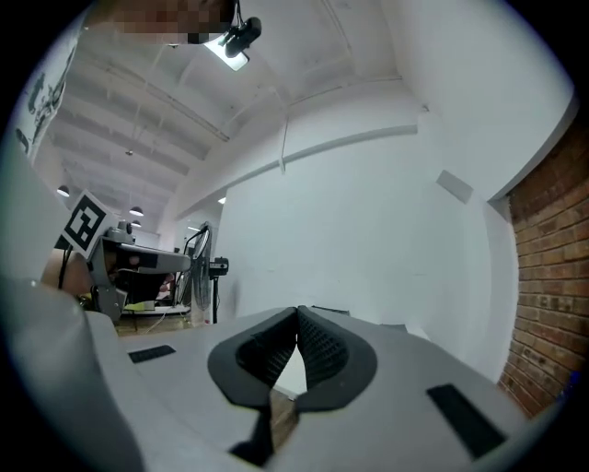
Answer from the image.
Prompt: Estimate depth: the spot at pixel (216, 144). Give it in cm. No need to be exact. Don't use digits.
Response: Two hundred eighty-five centimetres.

Prompt: checking depth order, the spot at pixel (332, 118) or the spot at pixel (236, 177) nearer the camera?
Response: The spot at pixel (332, 118).

Prompt: Find the depth of the spot at pixel (220, 309). Give it in cm. No need to be exact. Don't use digits.
Response: One hundred forty-seven centimetres.

Prompt: Tell me the distance from the viewpoint to the spot at pixel (309, 190). Give it in cm. No need to be exact. Don't use digits.
Response: One hundred seventeen centimetres.

Prompt: How far from the camera would you say the spot at pixel (208, 149) is, in cm? No need to be exact. Don't use digits.
Response: Three hundred two centimetres.

Prompt: What's the camera depth reading for the spot at pixel (249, 309), in cm? No need to be exact. Don't use digits.
Response: One hundred twenty-two centimetres.

